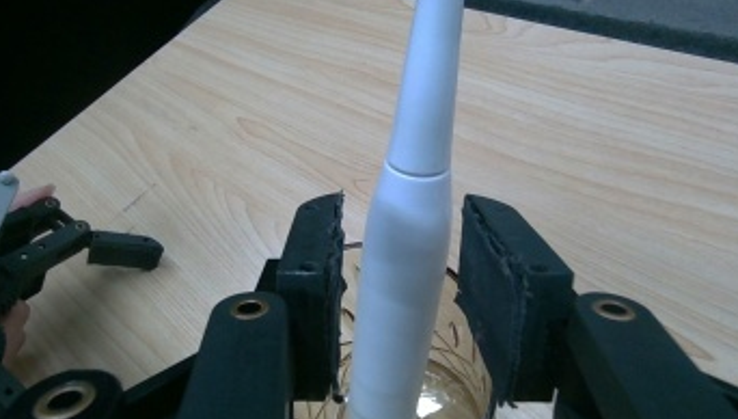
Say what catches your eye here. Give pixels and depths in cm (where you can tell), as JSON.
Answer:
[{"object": "white electric toothbrush", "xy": [413, 212], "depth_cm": 8.5}, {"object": "amber glass cup", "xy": [452, 407]}]

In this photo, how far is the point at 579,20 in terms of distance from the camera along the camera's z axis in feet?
3.963

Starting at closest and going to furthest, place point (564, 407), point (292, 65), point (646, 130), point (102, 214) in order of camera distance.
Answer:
1. point (564, 407)
2. point (646, 130)
3. point (102, 214)
4. point (292, 65)

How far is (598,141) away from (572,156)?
1.9cm

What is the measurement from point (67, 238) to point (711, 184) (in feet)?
1.143

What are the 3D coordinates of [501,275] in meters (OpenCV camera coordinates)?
(0.022, 0.011, 0.077)

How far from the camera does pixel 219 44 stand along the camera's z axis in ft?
1.418

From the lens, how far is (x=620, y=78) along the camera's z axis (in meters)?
0.300

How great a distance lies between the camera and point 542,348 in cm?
7.4

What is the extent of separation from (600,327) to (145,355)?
26.1 centimetres

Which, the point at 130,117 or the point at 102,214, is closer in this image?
the point at 102,214

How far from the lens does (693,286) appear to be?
220 mm

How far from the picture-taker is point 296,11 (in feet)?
1.424

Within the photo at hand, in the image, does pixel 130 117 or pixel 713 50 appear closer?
pixel 130 117

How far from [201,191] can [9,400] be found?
16.3cm

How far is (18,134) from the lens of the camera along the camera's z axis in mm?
1116

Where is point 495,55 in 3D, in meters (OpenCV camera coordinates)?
(0.091, -0.112, 0.339)

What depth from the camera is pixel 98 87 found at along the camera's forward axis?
1226 mm
